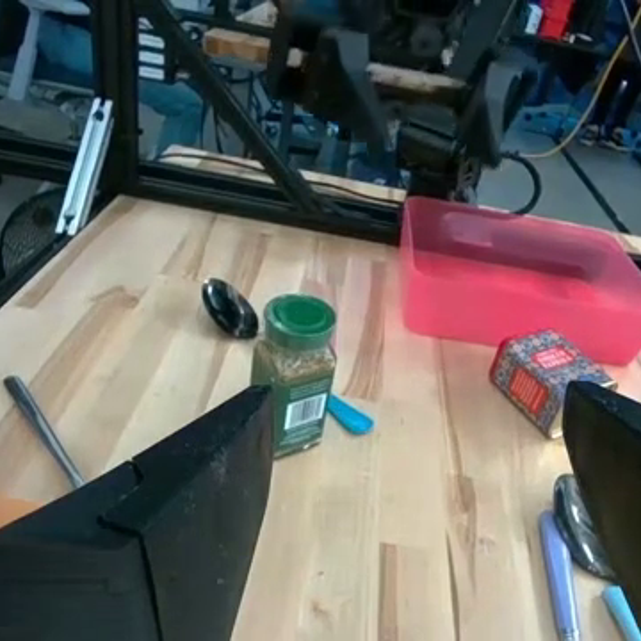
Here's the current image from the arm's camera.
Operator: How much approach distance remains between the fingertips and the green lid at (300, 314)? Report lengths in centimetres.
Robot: Looks like 24.6 cm.
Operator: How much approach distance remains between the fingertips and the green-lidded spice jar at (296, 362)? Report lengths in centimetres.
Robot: Looks like 22.0 cm.
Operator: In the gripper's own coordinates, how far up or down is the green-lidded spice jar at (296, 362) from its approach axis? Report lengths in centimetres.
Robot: It's 9.2 cm down.
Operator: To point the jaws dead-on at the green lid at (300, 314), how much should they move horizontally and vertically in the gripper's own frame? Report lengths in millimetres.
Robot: Move 60 mm to the left and 71 mm down.
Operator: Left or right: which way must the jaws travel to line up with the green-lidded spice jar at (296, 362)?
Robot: Confirmed: left.
